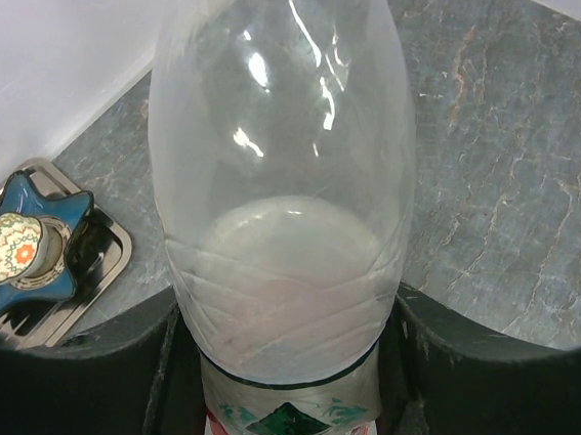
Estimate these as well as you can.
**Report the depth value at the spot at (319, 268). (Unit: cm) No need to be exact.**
Approximately 9 cm.

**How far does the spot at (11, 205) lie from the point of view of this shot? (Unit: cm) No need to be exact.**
The camera is 55 cm from the spot at (11, 205).

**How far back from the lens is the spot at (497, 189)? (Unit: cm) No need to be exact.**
About 49 cm.

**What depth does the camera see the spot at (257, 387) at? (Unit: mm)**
88 mm.

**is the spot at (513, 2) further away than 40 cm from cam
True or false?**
true

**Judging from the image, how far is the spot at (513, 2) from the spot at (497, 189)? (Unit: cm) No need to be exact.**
That's roughly 31 cm.

